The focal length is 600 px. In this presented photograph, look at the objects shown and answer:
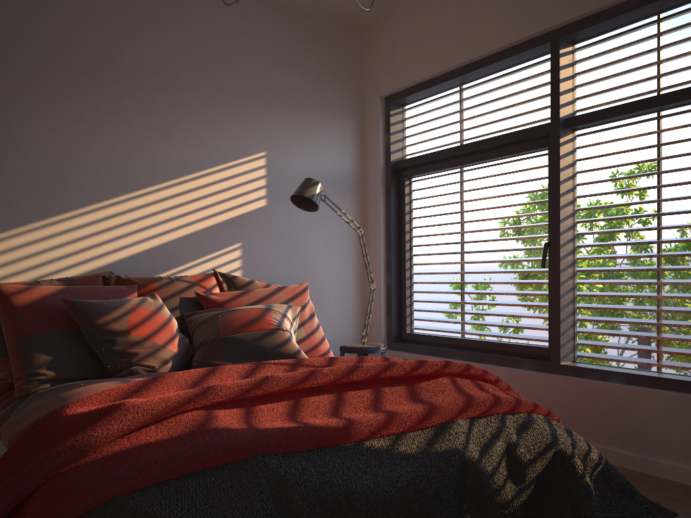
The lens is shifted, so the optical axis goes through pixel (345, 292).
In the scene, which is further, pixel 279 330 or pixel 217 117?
pixel 217 117

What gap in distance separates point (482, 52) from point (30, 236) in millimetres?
2897

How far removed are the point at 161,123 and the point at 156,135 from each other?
86mm

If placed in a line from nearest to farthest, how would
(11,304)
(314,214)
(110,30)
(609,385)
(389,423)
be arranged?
(389,423), (11,304), (609,385), (110,30), (314,214)

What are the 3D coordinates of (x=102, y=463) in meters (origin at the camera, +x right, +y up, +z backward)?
(-0.66, -0.47, -1.62)

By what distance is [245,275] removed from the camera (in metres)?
4.13

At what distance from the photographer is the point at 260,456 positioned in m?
1.71

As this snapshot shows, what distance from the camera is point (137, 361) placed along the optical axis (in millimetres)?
2779

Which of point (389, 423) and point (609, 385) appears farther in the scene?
point (609, 385)

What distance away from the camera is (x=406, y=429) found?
2.05m

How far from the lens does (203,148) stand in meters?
3.94

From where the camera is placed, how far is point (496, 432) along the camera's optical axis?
223 centimetres

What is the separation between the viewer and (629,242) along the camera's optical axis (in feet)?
10.3

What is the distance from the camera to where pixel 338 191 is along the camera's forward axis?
4.57m

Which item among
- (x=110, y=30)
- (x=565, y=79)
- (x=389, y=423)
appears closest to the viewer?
(x=389, y=423)

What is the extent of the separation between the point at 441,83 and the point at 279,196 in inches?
53.8

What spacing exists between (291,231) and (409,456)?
262cm

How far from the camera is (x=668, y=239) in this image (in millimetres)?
2988

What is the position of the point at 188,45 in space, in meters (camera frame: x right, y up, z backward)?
(-1.02, 1.60, -3.87)

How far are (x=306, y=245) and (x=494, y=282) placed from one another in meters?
1.39

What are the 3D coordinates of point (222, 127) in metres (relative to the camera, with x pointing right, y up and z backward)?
(-0.83, 1.10, -4.01)

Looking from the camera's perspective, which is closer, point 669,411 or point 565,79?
point 669,411

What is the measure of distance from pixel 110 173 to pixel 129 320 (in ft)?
3.83
